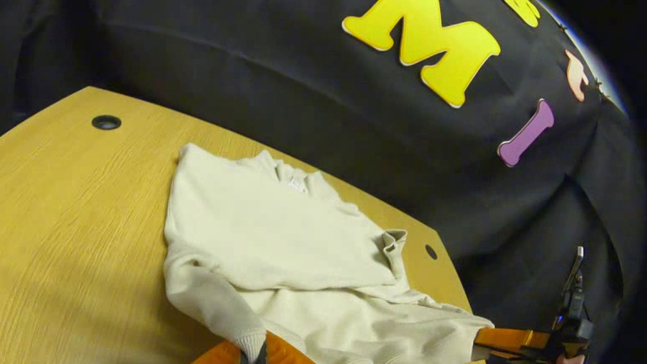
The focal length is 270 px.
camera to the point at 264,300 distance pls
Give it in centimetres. 24.8 cm
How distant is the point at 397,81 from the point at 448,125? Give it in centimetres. 18.3 cm
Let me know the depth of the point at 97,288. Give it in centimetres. 15.2 cm
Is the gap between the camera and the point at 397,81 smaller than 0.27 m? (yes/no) no
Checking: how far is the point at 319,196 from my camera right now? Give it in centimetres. 49.1 cm
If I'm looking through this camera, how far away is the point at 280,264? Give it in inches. 11.5 in
